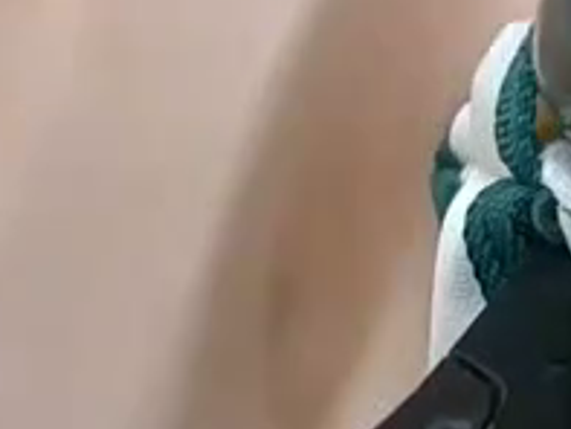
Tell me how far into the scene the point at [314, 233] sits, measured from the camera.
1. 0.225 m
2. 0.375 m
1. 0.225 m

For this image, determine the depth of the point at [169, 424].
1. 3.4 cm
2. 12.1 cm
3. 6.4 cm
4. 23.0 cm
4. 23.0 cm

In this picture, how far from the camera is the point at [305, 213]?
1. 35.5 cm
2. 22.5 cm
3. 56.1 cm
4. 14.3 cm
2. 22.5 cm

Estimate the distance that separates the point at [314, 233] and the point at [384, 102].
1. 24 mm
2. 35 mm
2. 35 mm

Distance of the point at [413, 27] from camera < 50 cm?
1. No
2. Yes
2. Yes

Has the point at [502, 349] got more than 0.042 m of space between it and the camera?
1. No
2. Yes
2. Yes

